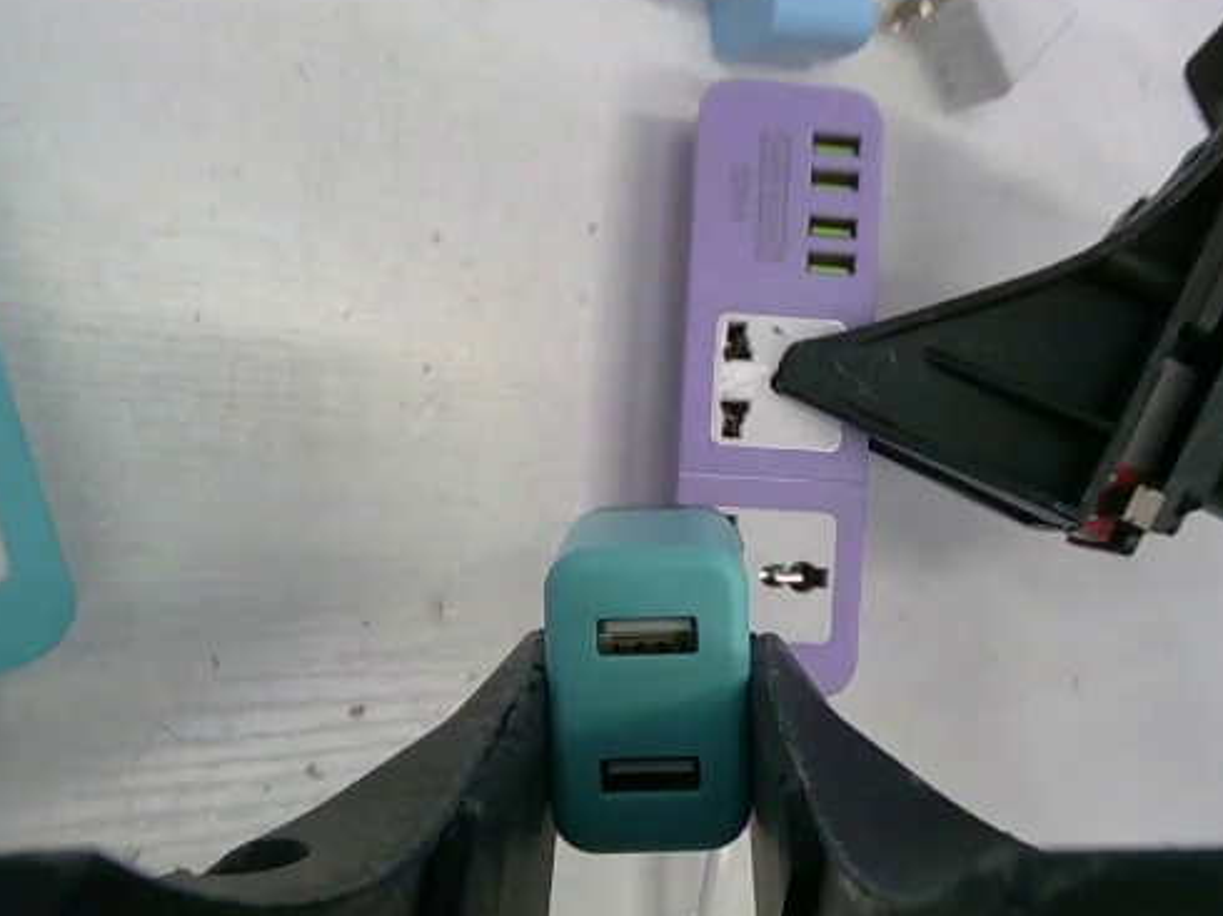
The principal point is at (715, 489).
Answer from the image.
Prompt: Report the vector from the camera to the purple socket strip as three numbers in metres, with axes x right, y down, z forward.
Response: (0.012, -0.084, 0.250)

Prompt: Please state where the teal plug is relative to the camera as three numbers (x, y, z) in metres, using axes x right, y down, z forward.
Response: (-0.009, 0.031, 0.120)

